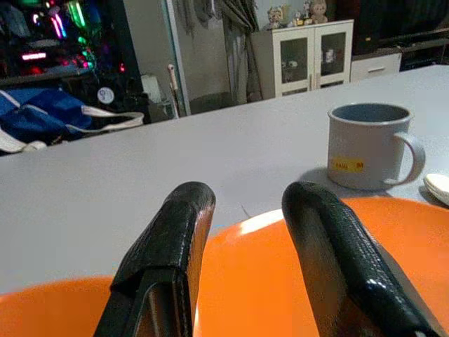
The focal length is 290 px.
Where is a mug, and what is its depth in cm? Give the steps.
Position in the image: (368, 136)
Edges: (329, 146), (422, 146)
Size in pixels = 422 − 329 = 93 px
Real size ≈ 8.8 cm
Distance = focal length × real size ÷ size in pixels = 290 × 8.8 ÷ 93 = 27.4 cm
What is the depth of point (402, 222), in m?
0.239
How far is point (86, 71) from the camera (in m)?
0.898
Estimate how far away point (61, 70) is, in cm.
104.3
